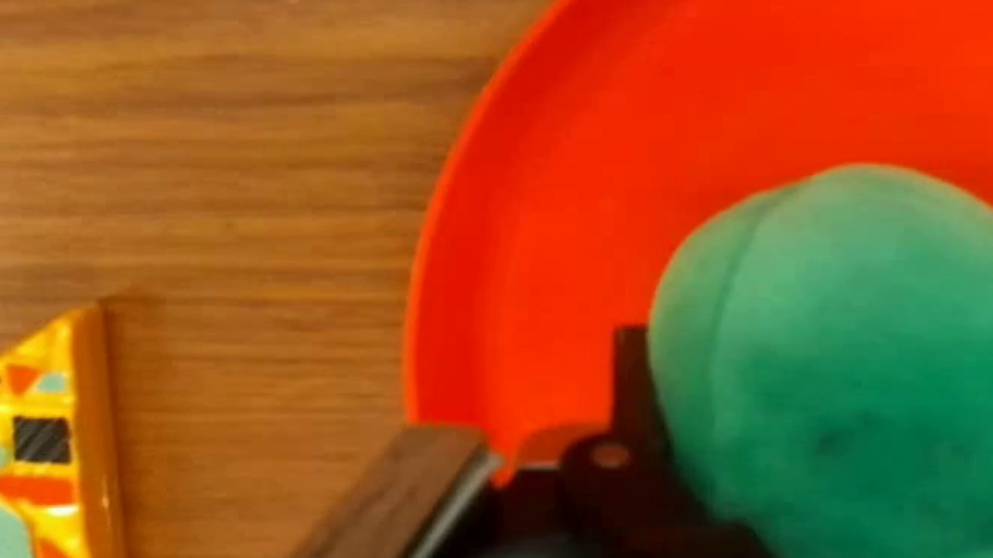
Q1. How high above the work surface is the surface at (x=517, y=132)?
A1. Its height is 0.8 in.

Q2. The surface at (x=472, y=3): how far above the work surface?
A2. Its height is 0.0 in.

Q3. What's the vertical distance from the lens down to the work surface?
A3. The camera is at 7.8 in.

